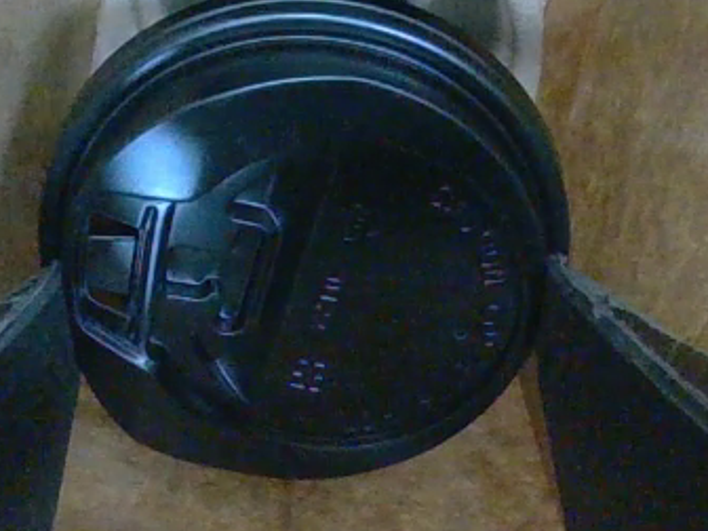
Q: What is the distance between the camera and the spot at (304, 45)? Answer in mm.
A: 131 mm
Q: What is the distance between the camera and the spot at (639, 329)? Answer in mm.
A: 113 mm
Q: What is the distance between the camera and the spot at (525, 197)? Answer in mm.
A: 137 mm
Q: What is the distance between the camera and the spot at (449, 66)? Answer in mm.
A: 134 mm
